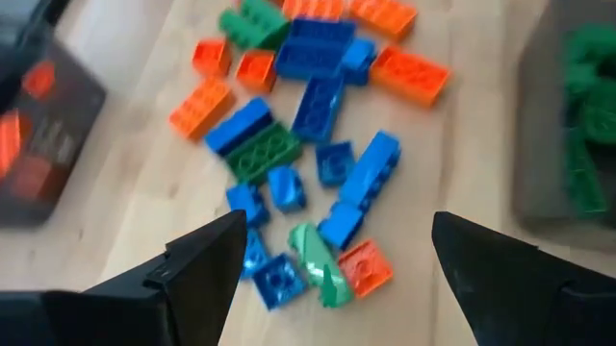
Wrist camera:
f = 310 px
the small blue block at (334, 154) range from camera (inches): 10
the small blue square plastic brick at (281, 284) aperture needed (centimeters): 3
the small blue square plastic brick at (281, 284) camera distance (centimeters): 24
